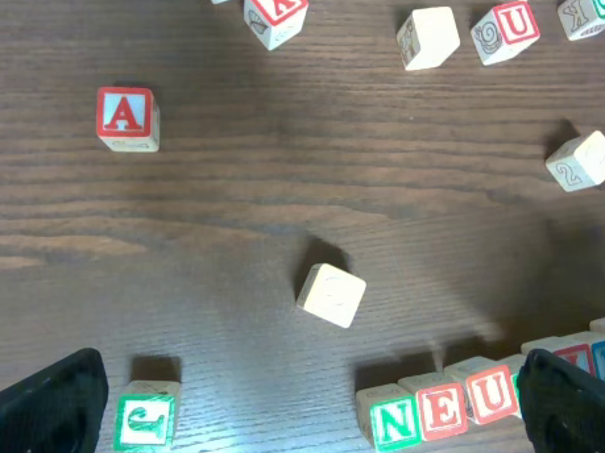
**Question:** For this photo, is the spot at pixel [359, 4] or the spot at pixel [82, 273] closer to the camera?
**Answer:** the spot at pixel [82, 273]

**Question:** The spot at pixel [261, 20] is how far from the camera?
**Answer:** 27.6 cm

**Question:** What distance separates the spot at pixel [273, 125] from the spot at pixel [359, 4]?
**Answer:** 11.6 cm

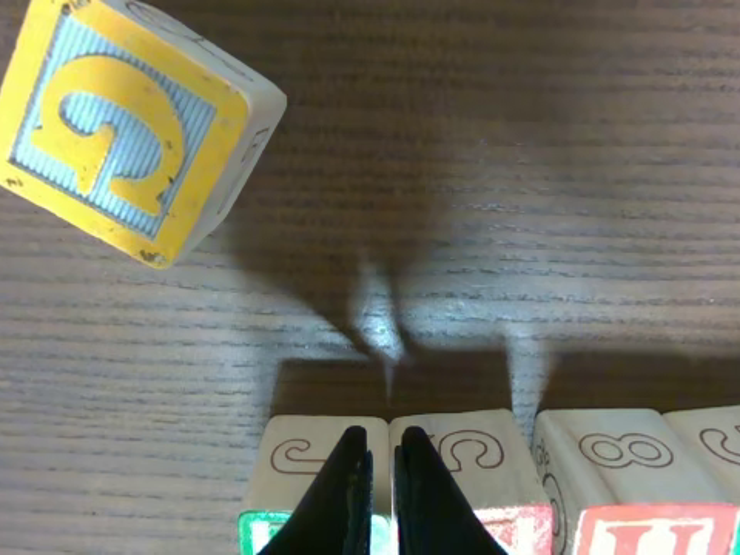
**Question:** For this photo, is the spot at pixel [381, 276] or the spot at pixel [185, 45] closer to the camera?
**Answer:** the spot at pixel [185, 45]

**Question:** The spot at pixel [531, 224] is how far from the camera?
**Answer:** 10.4 cm

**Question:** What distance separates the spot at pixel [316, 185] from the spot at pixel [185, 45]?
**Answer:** 3.7 cm

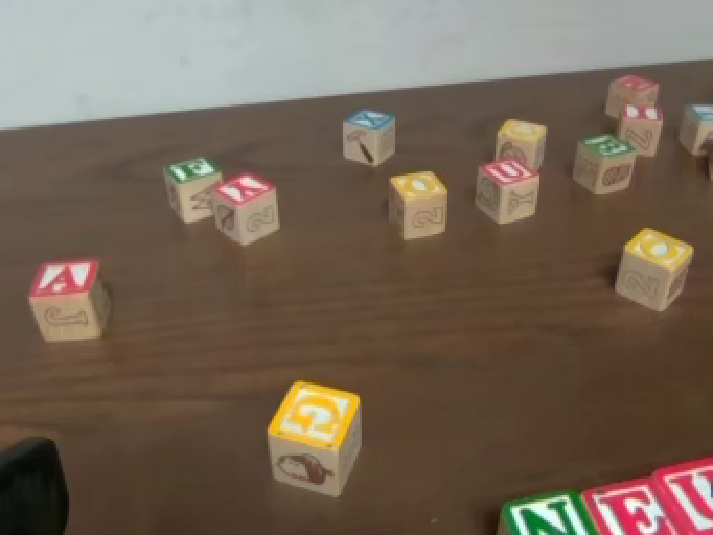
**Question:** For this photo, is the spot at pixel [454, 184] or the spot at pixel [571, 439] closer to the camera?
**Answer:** the spot at pixel [571, 439]

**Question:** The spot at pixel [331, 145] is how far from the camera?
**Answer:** 54.5 cm

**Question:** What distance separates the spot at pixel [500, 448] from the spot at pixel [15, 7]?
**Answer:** 49.1 cm

